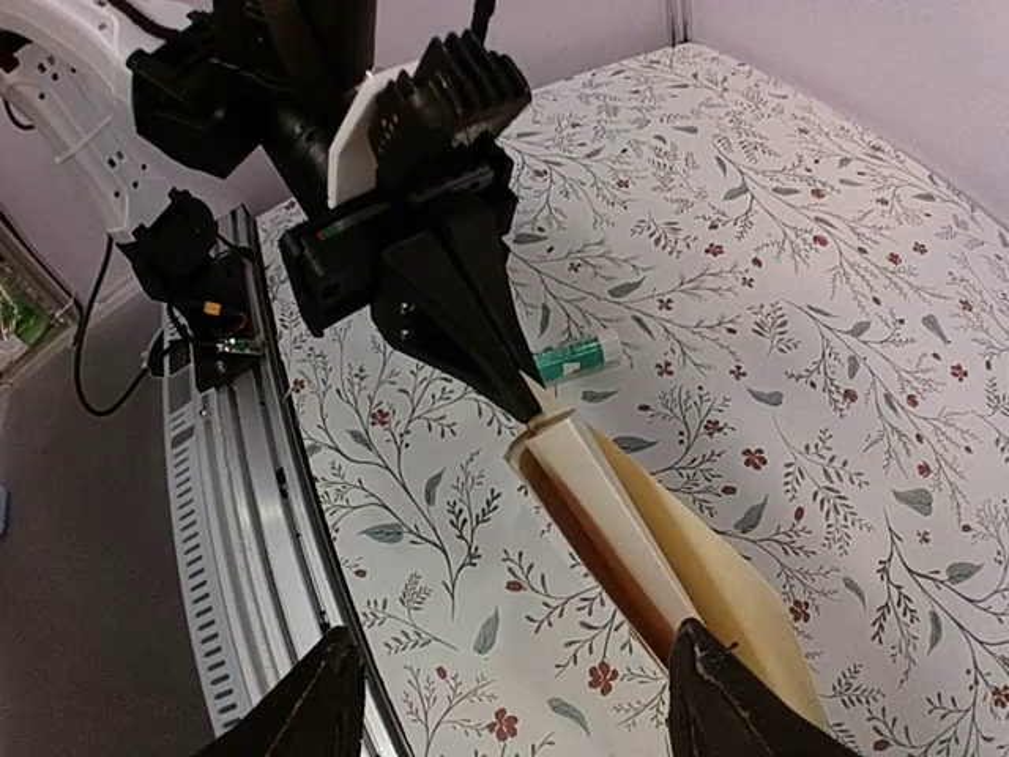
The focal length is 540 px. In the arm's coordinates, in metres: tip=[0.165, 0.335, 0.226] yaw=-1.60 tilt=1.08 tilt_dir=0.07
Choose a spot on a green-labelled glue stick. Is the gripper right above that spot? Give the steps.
Green-labelled glue stick: at (558, 363)
Where the gripper would land: (585, 690)
Error right in the image ≈ 0.000 m
Error up in the image ≈ 0.214 m
Image right, in the arm's axes = (cos(yaw), sin(yaw)) = (cos(-1.60), sin(-1.60)) = (-0.029, -1.000)
Image up, in the arm's axes = (-sin(yaw), cos(yaw)) = (1.000, -0.029)
Move = error right × image right + error up × image up = 0.000 × (-0.029, -1.000) + 0.214 × (1.000, -0.029) = (0.214, -0.006) m
Goal = tip + move = (0.165, 0.335) + (0.214, -0.006) = (0.379, 0.329) m
Length of the move = √(0.214² + (-0.006)²) = 0.214 m
Lined up (within 0.02 m)? 0.214 ≥ 0.02, so no
